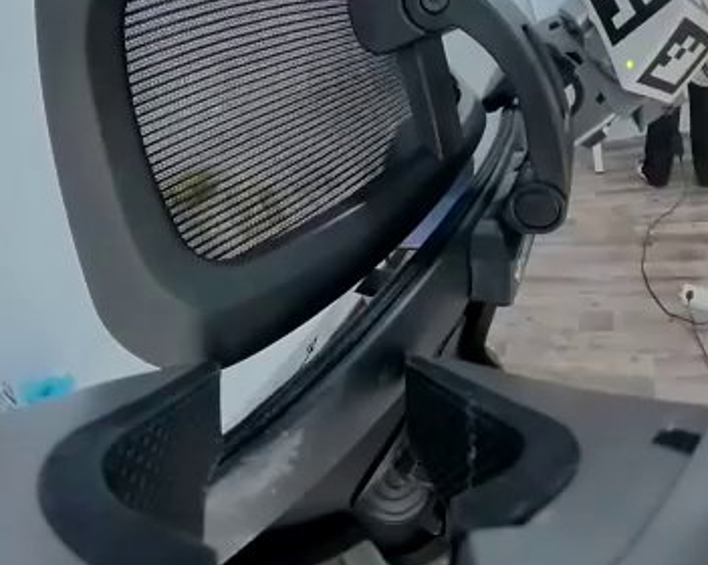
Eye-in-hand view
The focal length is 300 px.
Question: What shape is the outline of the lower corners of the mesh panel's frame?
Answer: The lower corners of the frame are rounded.

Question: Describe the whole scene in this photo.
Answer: A black office chair with a mesh back fills much of the view, with the dark jaws of a gripper in the foreground at the bottom. Behind it are a pale wall and a grey wood-look floor with a cord lying on it. At the upper right there is a device with black-and-white square markers, and part of a person's dark-clothed legs and shoes can be seen.

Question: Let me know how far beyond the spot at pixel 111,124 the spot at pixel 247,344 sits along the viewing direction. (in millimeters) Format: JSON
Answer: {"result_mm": 40}

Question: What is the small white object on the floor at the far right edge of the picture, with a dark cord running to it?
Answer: It looks like a white power socket or power strip with a cord plugged into it.

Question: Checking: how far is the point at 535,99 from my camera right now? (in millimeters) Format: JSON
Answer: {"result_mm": 104}

